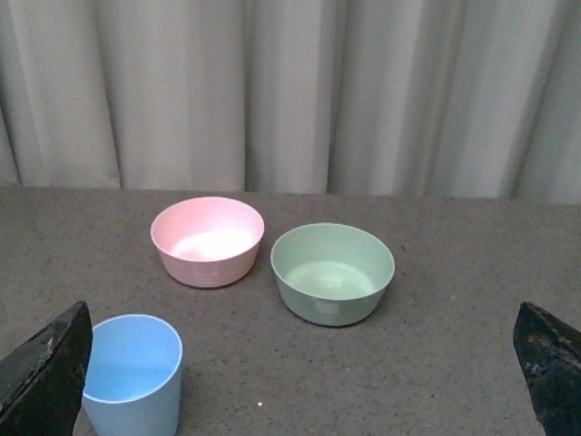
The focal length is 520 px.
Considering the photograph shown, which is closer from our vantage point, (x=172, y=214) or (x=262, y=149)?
(x=172, y=214)

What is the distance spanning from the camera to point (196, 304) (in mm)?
511

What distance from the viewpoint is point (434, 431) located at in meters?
0.405

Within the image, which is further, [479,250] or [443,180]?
[443,180]

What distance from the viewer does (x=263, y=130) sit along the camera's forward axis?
684 millimetres

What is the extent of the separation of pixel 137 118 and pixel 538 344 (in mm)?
629

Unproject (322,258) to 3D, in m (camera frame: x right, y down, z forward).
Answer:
(0.034, 0.043, 0.561)

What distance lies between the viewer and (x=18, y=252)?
1.864 ft

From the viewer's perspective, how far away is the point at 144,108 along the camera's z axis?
64.6cm

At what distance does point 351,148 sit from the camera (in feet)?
2.333

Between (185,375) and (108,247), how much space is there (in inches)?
8.48

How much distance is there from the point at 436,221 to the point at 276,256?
24.6cm

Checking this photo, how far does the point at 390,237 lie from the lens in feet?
2.062

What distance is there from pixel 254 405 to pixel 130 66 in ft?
1.404

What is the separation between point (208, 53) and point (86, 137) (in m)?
0.203

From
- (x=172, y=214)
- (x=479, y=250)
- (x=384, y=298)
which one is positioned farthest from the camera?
(x=479, y=250)

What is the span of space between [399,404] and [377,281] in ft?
0.430

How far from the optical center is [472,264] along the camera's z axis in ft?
1.925

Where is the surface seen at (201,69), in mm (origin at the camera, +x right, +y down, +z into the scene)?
(-106, -177, 600)

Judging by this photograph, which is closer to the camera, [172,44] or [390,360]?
[390,360]

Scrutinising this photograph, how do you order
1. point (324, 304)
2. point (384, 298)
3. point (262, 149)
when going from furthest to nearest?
point (262, 149)
point (384, 298)
point (324, 304)

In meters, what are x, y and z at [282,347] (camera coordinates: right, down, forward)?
(-0.008, 0.116, 0.469)

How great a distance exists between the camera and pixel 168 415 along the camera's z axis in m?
0.356
